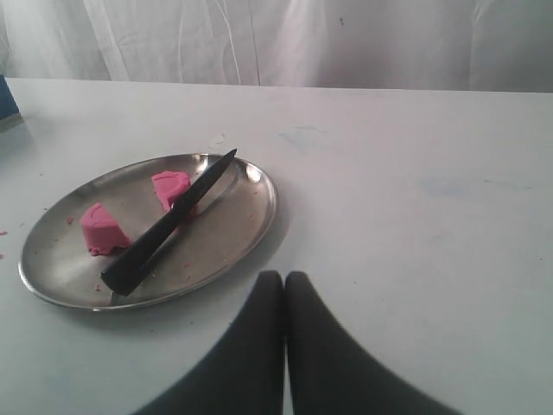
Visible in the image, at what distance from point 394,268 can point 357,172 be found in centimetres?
16.2

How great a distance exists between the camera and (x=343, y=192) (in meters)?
0.46

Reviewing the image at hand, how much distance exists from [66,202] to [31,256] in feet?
0.28

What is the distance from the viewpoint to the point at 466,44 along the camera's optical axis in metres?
0.65

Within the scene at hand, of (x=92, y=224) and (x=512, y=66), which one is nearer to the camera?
(x=92, y=224)

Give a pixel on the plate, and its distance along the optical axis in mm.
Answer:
(250, 229), 413 mm

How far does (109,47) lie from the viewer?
94.2cm

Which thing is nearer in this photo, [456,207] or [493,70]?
[456,207]

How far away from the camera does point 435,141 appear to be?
542 millimetres

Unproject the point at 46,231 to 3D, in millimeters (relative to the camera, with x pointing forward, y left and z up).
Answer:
(436, 232, -44)

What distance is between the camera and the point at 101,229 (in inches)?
16.10

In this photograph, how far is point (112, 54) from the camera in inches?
37.38

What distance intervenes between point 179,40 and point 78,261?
1.931 ft

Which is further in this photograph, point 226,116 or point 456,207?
point 226,116

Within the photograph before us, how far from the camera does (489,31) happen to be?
63.2cm

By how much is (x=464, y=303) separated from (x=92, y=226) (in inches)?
13.00

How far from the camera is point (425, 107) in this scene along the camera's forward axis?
0.64 meters

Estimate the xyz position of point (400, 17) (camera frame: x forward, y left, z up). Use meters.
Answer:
(0.668, -0.195, 0.265)
